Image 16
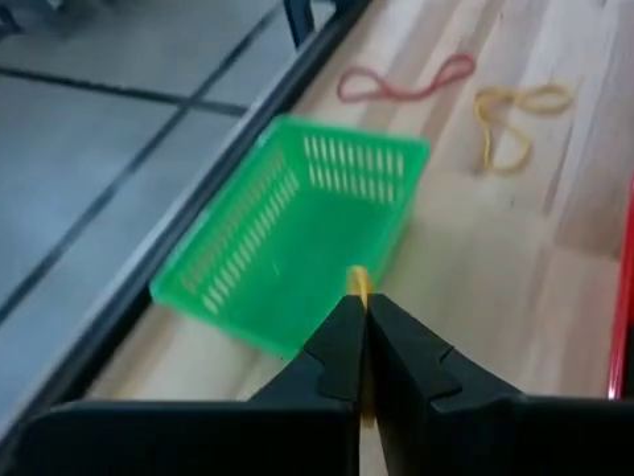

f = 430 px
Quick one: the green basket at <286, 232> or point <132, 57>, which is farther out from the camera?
point <132, 57>
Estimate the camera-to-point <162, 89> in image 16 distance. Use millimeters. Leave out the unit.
2201
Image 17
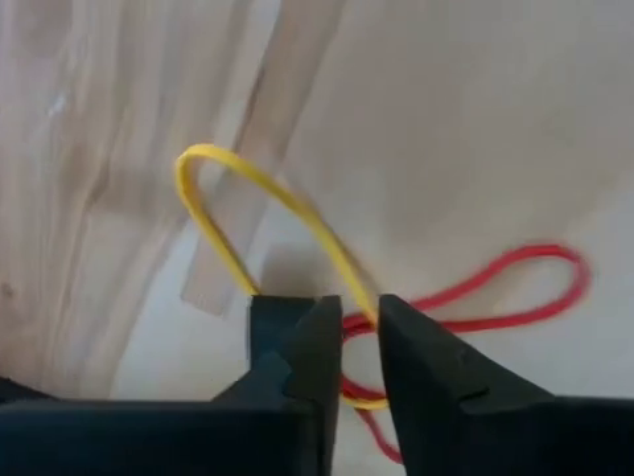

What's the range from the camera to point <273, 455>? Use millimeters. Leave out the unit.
36
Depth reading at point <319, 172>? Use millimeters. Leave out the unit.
115
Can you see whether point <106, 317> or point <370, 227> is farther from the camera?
point <106, 317>
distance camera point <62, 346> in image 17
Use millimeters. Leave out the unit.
168
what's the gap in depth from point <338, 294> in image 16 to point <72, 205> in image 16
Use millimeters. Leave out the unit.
1542
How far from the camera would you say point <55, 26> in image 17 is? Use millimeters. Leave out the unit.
103
